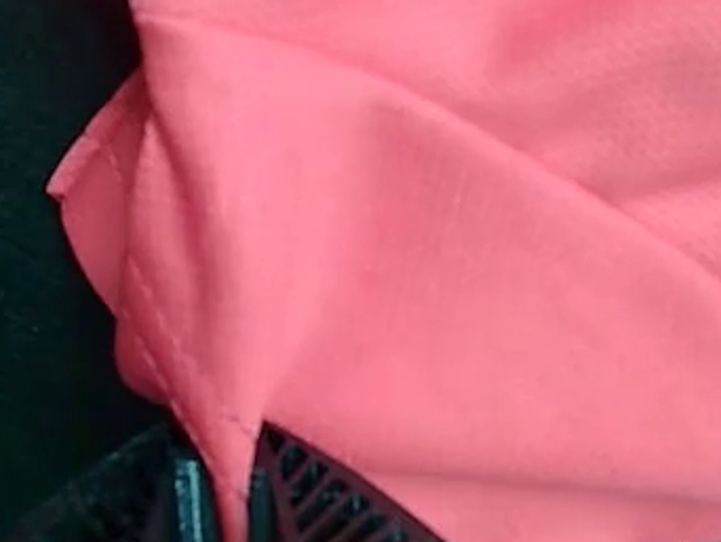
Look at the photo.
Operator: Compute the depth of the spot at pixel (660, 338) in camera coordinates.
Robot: 15.4 cm
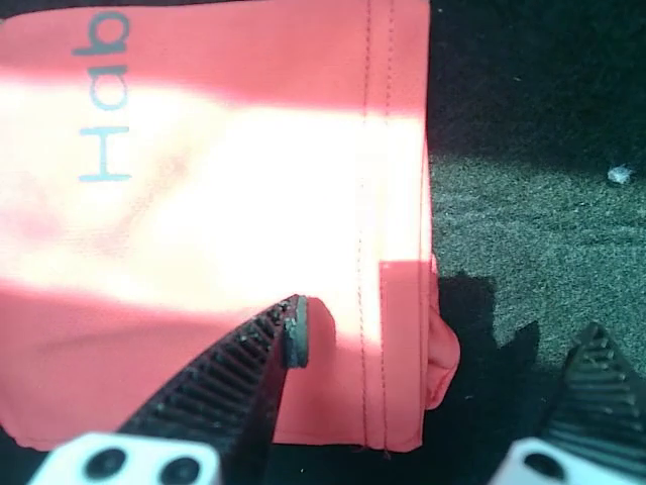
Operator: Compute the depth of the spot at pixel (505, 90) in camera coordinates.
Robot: 15.7 cm
